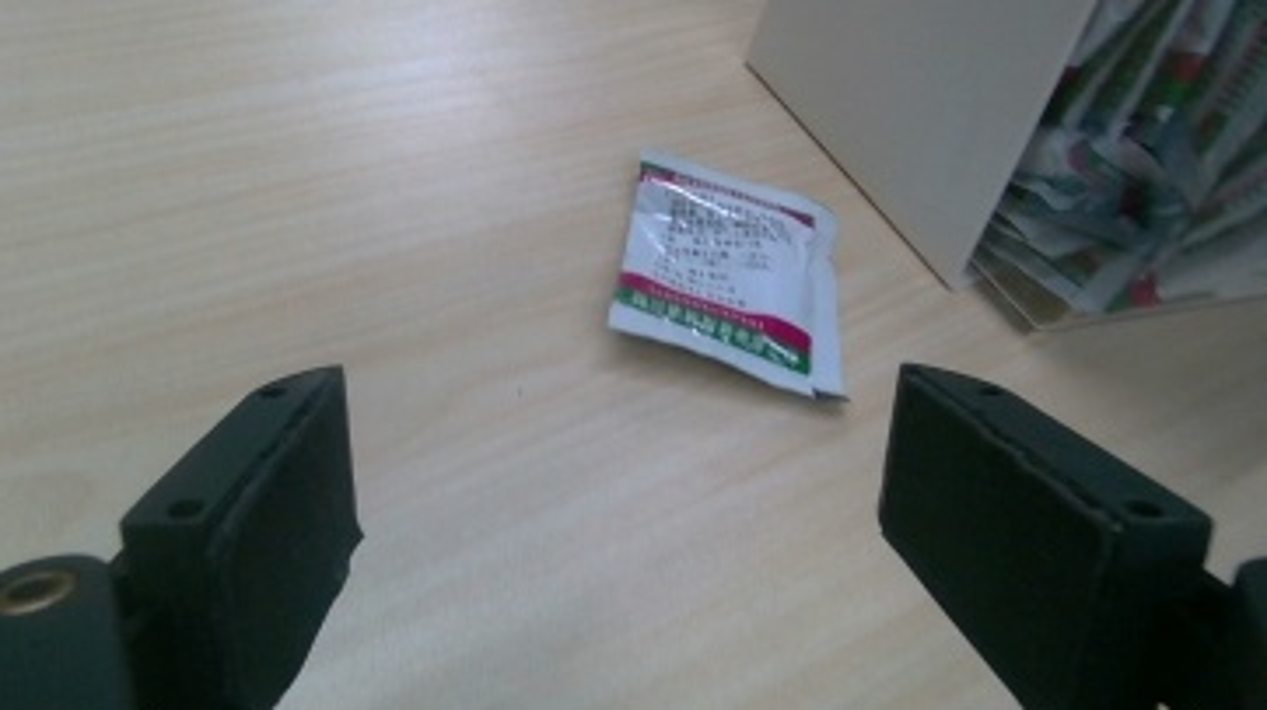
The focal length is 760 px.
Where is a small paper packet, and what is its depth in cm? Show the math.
Position in the image: (726, 292)
Endpoints: (626, 240), (833, 305)
Size in pixels = sqrt((833 - 626)**2 + (305 - 240)**2) = 217 px
Actual size ~ 6.6 cm
Distance from the camera = focal length * actual size / size in pixels = 760 * 6.6 / 217 = 23.1 cm
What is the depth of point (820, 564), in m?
0.186
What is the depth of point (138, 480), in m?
0.174
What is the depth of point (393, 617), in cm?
16.5
